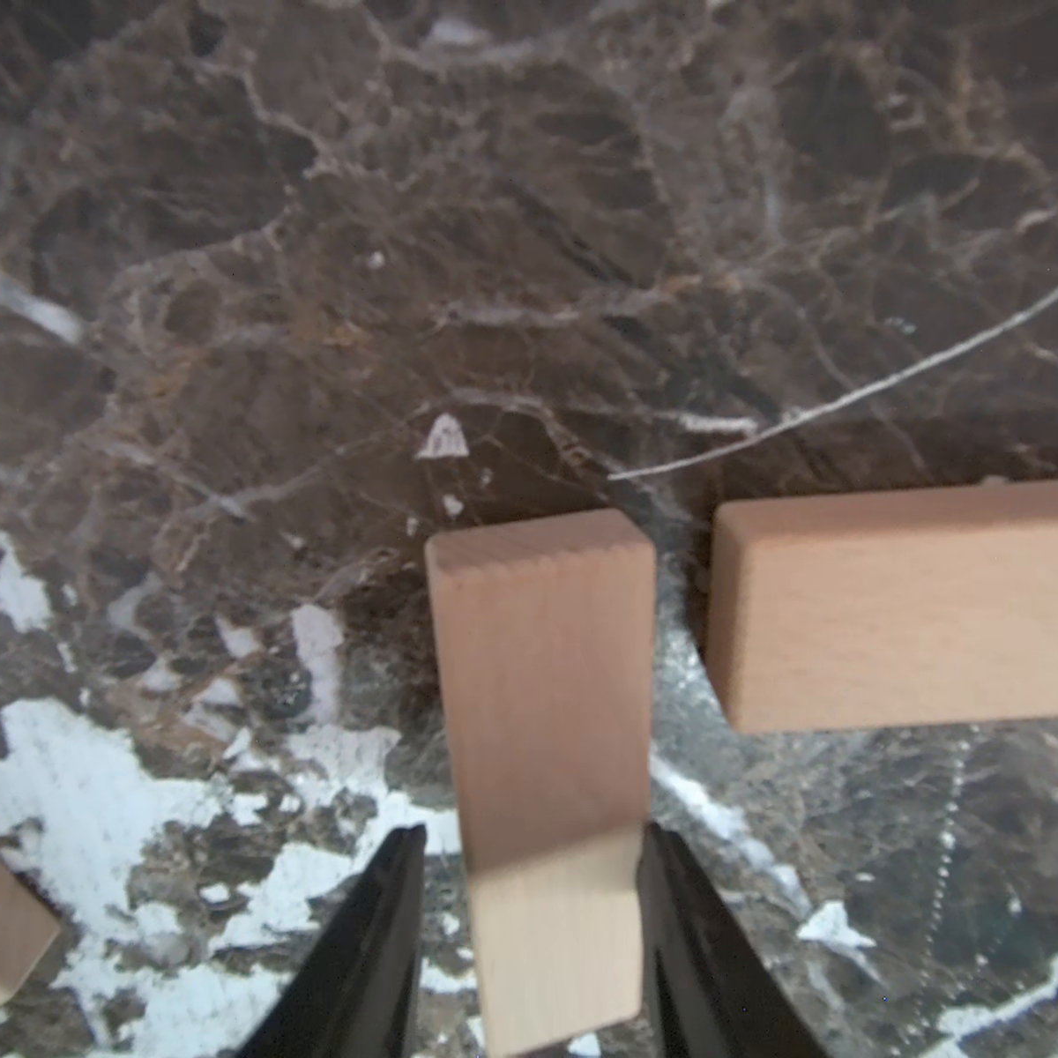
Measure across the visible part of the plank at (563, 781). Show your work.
Physical size ≈ 2.8 cm
Edges: (457, 793), (647, 772)
Apparent size = √((647 - 457)² + (793 - 772)²) = 191 px
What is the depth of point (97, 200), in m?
0.07
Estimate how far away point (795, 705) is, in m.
0.08
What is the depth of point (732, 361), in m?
0.08
